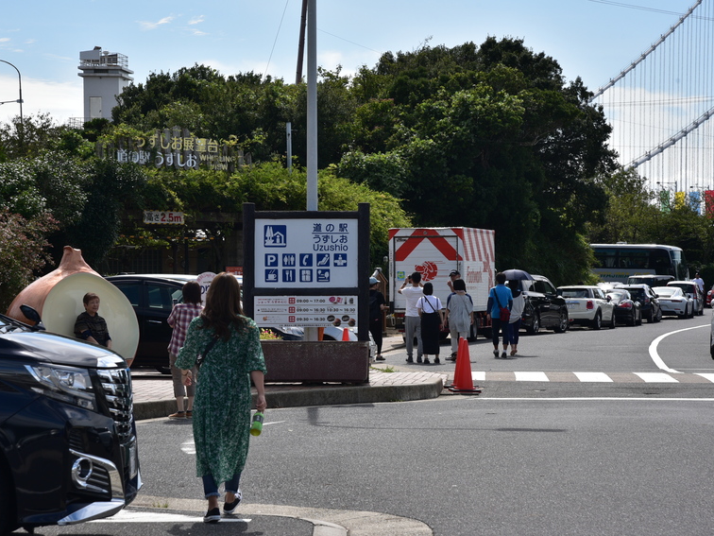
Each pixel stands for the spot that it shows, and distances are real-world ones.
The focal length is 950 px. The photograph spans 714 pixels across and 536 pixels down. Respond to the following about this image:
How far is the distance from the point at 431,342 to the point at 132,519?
42.9 ft

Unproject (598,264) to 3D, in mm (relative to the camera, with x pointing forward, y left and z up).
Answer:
(59591, -15058, 236)

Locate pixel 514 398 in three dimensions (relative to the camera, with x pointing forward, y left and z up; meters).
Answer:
(13.47, -2.22, -1.84)

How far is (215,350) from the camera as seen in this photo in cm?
629

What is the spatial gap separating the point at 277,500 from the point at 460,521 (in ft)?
4.73

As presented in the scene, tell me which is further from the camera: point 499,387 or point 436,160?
point 436,160

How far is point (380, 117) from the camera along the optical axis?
148 feet

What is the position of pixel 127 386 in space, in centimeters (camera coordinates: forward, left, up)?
(550, 133, -69)

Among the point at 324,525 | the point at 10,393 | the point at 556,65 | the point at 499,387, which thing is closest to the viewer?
the point at 10,393

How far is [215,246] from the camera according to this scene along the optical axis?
115ft

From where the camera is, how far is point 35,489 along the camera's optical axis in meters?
4.85

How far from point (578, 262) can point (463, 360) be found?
37.2m

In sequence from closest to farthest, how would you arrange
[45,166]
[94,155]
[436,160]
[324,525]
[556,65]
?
[324,525] < [45,166] < [94,155] < [436,160] < [556,65]

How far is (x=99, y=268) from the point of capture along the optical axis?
30030 mm

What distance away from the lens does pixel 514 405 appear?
12.6m

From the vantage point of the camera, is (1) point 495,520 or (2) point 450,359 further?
(2) point 450,359

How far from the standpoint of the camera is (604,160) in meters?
50.9

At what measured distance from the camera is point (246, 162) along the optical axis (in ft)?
117

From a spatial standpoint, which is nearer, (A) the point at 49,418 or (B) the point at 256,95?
(A) the point at 49,418

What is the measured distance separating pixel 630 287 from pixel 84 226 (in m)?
22.4

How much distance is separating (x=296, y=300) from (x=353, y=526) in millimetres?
7733

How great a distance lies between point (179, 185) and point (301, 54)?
1038cm

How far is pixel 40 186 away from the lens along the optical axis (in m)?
26.5
